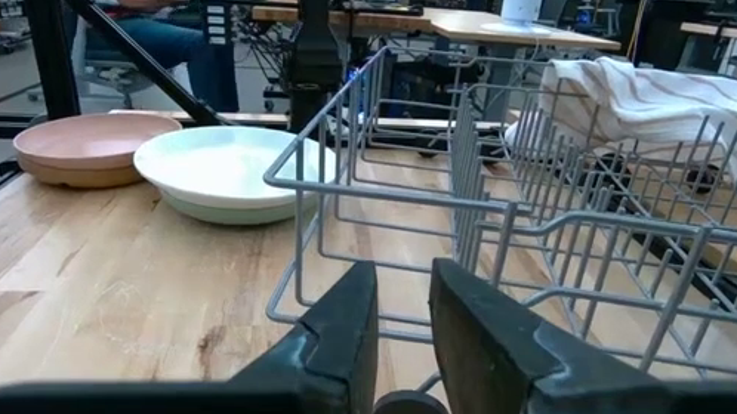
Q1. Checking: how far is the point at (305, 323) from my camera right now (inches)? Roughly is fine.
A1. Its depth is about 3 in.

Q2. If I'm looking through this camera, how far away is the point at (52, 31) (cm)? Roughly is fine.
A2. Its depth is about 66 cm.

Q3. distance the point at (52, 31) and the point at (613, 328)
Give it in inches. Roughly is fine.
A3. I get 31 in.

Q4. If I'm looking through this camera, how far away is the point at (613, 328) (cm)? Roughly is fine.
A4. Estimated at 41 cm.

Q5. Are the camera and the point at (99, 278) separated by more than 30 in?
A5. No.

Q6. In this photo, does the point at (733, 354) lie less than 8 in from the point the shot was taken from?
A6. No.

